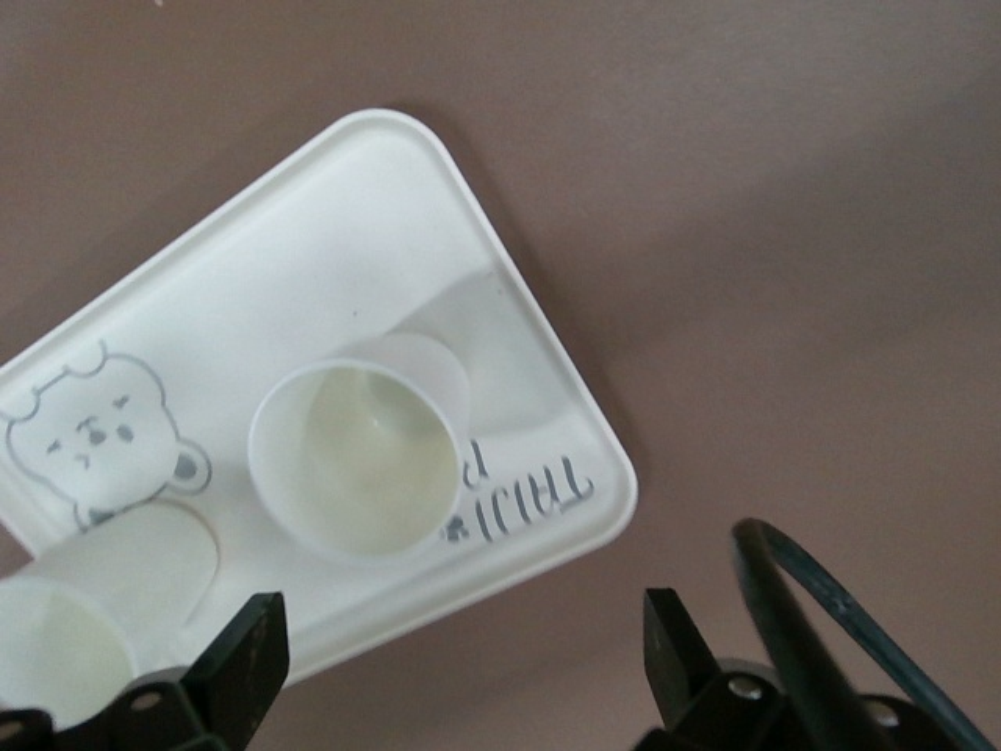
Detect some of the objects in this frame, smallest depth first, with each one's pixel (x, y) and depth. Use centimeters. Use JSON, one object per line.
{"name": "white cup", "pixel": [99, 610], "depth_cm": 24.6}
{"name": "white tray", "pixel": [152, 388], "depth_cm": 30.3}

